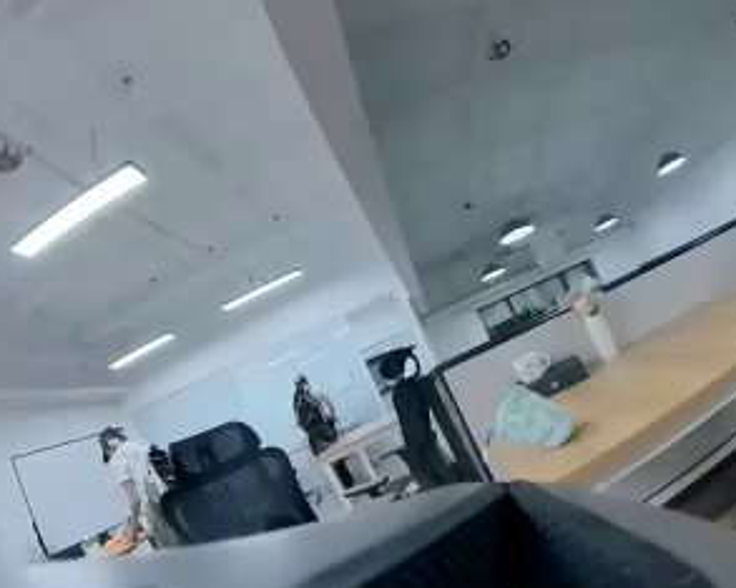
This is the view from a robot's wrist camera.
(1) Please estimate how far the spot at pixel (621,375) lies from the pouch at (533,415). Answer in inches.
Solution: About 16.2 in
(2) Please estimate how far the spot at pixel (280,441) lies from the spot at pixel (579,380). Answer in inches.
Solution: About 193.9 in
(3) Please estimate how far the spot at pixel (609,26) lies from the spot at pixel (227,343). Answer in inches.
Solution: About 246.3 in
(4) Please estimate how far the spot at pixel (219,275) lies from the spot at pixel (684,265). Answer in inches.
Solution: About 202.5 in
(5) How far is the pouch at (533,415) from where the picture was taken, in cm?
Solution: About 69.0 cm
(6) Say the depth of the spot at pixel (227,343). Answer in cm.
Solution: About 584.5 cm
